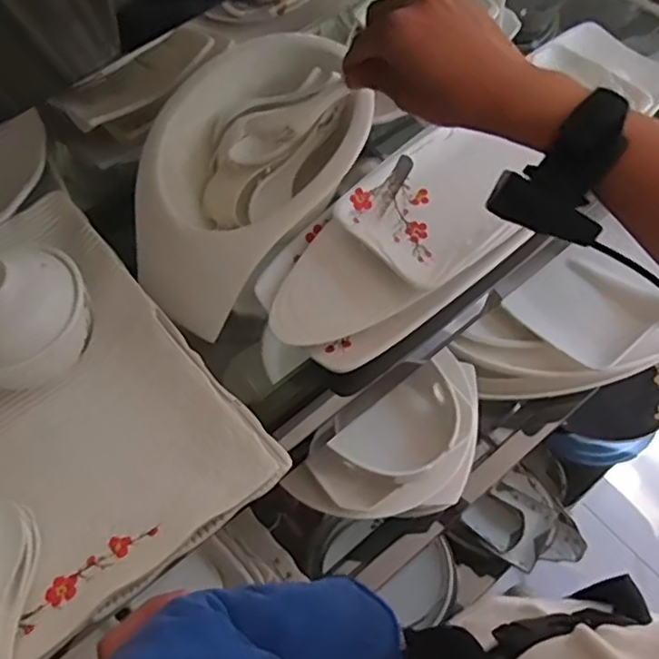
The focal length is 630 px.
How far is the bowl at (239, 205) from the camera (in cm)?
56.2
